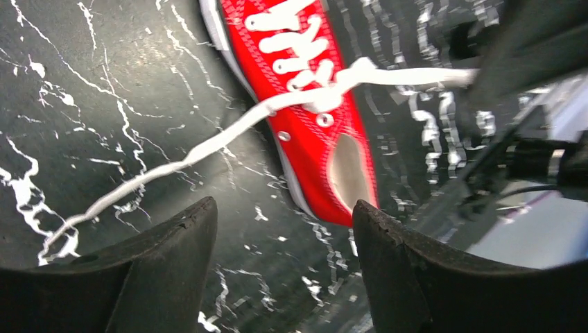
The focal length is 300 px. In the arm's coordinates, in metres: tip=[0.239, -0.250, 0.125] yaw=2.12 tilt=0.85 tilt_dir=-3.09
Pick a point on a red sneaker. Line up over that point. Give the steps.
Red sneaker: pixel (272, 36)
Spot straight below the gripper: (221, 173)
Offset right in the picture ~ 0.023 m
Offset up in the picture ~ 0.097 m
Picture right, in the arm's axes = (cos(yaw), sin(yaw)) = (cos(2.12), sin(2.12)) = (-0.522, 0.853)
Picture up, in the arm's axes = (-sin(yaw), cos(yaw)) = (-0.853, -0.522)
Move = offset right * picture right + offset up * picture up = 0.023 * (-0.522, 0.853) + 0.097 * (-0.853, -0.522) = (-0.095, -0.031) m
Goal = tip + move = (0.239, -0.250) + (-0.095, -0.031) = (0.144, -0.281) m
Distance to move = sqrt((-0.095)**2 + (-0.031)**2) = 0.100 m
Lined up before moving (within 0.02 m)? 0.100 >= 0.02, so no
